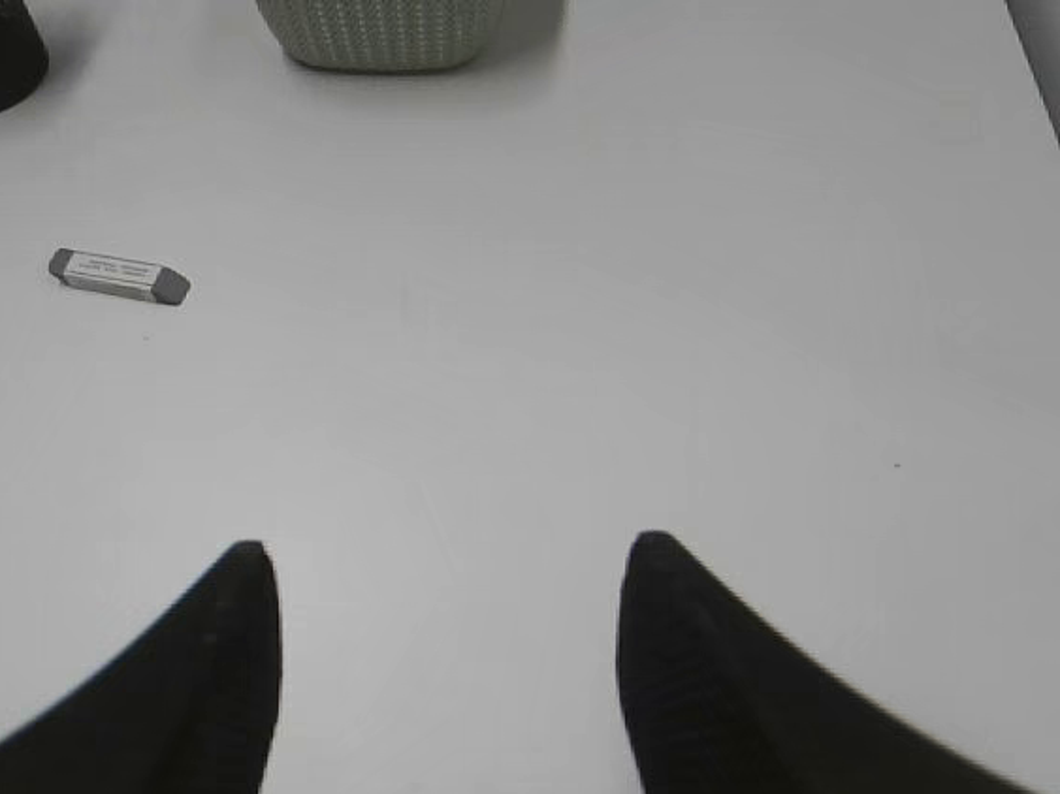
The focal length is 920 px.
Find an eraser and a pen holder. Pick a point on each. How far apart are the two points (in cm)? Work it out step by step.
Eraser: pixel (83, 271), depth ≈ 44.2 cm
Pen holder: pixel (354, 36), depth ≈ 49.2 cm
Difference across the image ≈ 18.1 cm
Depth difference = 49.2 − 44.2 = 5.0 cm
Distance = √(difference across the image² + depth difference²) = √(18.1² + 5.0²) = 18.8 cm
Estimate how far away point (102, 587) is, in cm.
37.2
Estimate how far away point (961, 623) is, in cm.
35.0
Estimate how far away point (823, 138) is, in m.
0.479
